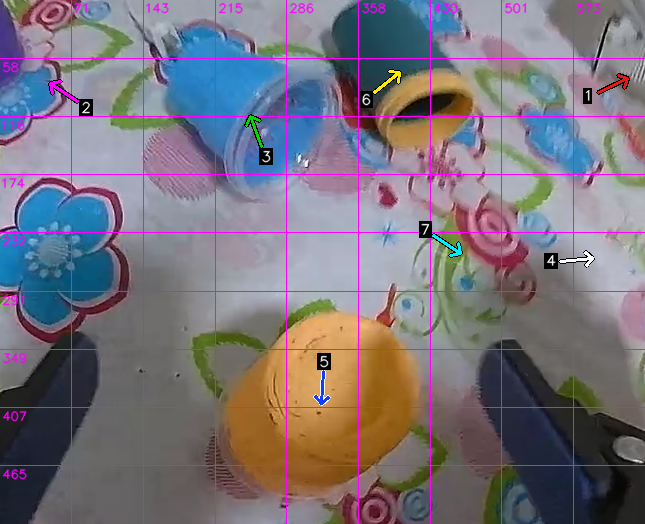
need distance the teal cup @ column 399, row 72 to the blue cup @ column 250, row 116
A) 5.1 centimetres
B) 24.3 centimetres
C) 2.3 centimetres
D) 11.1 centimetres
D
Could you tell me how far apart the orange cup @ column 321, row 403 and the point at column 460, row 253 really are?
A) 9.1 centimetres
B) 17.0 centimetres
B
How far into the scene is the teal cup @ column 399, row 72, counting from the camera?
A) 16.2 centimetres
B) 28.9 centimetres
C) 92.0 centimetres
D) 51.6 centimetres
B
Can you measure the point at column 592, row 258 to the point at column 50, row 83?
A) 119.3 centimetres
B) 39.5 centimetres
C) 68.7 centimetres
B
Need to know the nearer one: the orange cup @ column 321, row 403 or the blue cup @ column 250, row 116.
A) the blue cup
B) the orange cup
B
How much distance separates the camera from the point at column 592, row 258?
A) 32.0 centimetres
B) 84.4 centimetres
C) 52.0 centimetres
A
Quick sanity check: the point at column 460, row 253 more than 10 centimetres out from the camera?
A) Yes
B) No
A
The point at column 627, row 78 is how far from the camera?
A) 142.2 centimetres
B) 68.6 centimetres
B
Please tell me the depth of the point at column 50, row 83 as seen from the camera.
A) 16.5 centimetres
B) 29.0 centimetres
B
